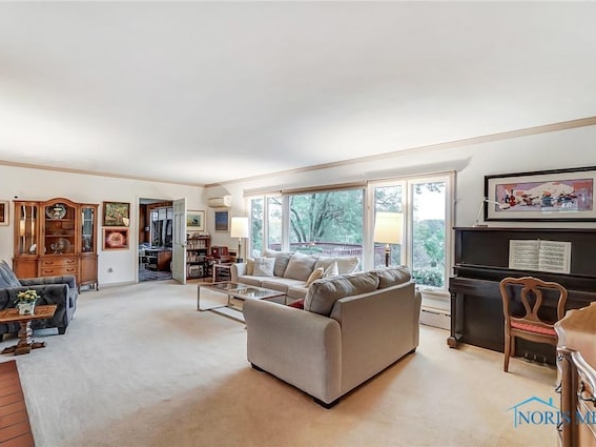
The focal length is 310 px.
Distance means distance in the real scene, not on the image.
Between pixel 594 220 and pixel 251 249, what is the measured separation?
5496 mm

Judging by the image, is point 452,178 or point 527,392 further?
point 452,178

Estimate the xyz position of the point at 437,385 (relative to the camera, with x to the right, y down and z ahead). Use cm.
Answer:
(116, 134, 257)

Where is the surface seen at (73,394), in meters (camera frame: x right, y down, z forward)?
(-1.71, 1.30, 2.27)

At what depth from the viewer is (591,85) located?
7.85 ft

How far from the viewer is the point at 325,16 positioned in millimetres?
1575

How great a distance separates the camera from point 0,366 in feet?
7.91

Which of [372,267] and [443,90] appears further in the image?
[372,267]

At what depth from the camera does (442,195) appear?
4.08 metres

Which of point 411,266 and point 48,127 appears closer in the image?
point 48,127

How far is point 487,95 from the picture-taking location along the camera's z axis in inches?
101

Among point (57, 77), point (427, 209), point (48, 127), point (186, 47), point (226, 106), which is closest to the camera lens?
point (186, 47)

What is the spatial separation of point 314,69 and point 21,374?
3.46 m

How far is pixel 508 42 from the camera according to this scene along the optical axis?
1.82m

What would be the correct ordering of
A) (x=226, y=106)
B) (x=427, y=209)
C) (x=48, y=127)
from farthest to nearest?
(x=427, y=209) → (x=48, y=127) → (x=226, y=106)

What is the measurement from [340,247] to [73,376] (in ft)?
12.8

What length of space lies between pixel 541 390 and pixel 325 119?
3014 millimetres

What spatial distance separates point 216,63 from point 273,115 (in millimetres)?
1009

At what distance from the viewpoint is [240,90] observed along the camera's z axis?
2463 millimetres

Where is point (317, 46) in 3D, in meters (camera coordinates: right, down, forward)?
(0.12, -1.07, 1.86)

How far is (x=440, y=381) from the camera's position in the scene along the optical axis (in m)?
2.64

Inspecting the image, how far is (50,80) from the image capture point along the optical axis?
2.24 meters

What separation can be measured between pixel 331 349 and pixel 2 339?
3.72m
